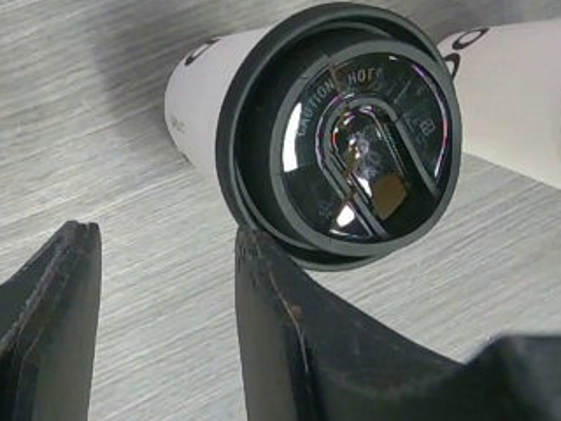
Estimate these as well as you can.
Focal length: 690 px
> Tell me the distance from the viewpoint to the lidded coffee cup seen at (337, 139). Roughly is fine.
22 cm
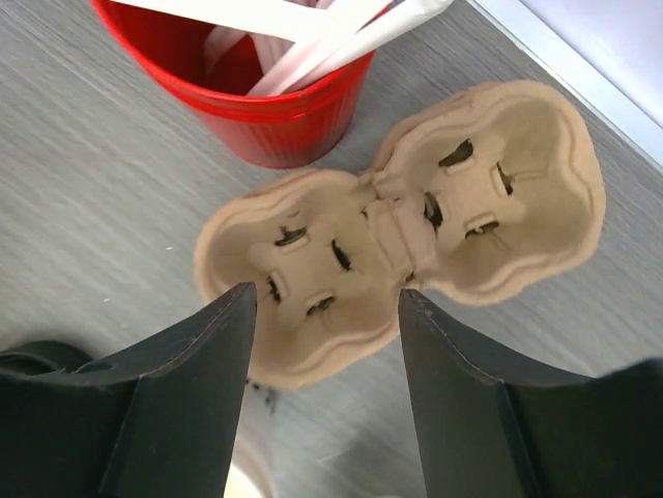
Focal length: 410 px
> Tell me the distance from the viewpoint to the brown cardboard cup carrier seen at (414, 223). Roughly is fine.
21 cm
